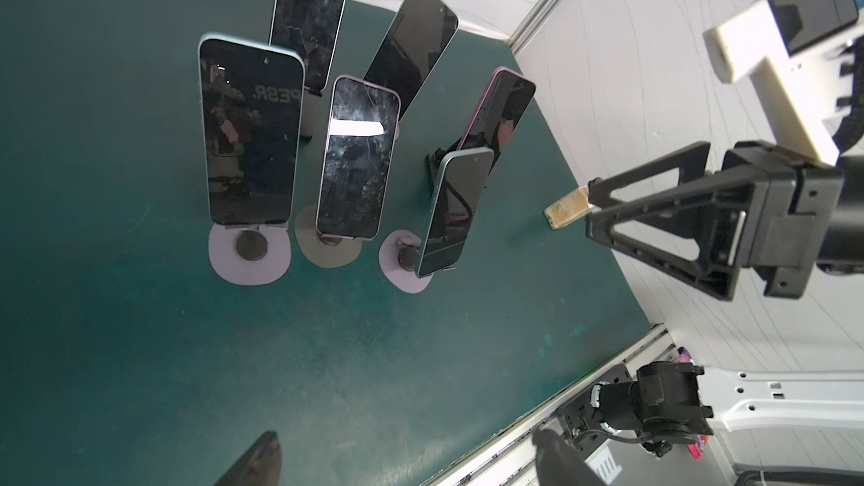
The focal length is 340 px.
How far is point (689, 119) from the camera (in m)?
0.63
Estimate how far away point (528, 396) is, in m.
0.48
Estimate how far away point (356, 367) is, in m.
0.38
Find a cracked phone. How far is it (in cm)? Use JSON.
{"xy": [364, 112], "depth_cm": 33.3}
